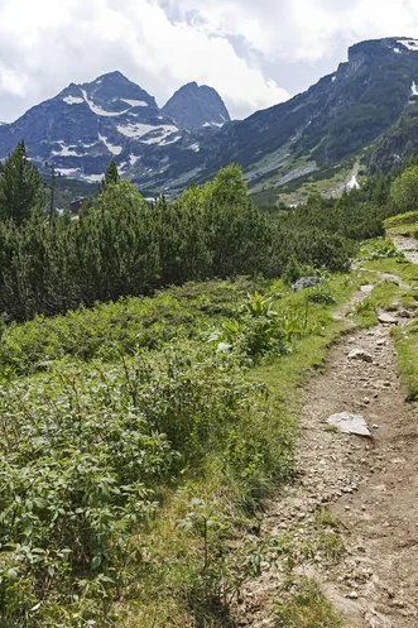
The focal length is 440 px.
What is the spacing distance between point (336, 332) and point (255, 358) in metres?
3.58

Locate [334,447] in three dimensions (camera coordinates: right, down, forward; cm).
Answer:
(209, 223, 723)

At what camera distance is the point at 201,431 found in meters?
6.82

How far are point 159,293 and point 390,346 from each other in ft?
35.6

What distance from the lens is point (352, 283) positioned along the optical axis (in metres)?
21.2

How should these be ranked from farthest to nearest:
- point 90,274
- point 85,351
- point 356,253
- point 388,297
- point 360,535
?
point 356,253
point 90,274
point 388,297
point 85,351
point 360,535

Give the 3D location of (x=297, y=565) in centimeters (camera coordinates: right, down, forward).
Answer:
(96, 272, 467)

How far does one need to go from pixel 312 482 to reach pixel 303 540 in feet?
4.39

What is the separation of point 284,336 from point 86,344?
19.7 ft

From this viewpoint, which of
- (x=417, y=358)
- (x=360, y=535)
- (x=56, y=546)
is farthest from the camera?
(x=417, y=358)

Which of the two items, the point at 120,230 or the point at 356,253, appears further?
the point at 356,253

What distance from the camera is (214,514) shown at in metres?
4.92

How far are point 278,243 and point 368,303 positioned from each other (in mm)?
14321

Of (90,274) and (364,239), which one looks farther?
(364,239)

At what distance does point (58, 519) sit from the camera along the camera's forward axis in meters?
4.31

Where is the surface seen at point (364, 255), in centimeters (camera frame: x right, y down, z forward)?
(1080, -404, 3035)

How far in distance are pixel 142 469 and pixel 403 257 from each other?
2621 cm

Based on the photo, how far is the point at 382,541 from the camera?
5.09m

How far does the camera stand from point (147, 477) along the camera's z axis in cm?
563

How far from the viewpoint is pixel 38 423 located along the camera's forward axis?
18.3 feet

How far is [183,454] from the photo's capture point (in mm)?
6268

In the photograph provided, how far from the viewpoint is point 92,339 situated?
13.7m

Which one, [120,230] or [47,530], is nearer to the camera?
[47,530]
